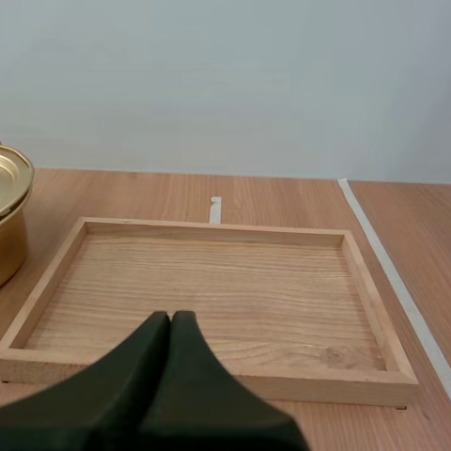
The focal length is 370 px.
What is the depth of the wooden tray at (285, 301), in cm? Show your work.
True span ≈ 25.8 cm
Opposite edges: (28, 299), (389, 319)
Apparent span = sqrt((389 - 28)^2 + (319 - 299)^2) = 362 px
Depth = focal length * true span / apparent span = 370 * 25.8 / 362 = 26.4 cm
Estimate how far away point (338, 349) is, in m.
0.25
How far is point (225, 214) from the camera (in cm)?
40.5
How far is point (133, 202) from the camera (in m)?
0.42
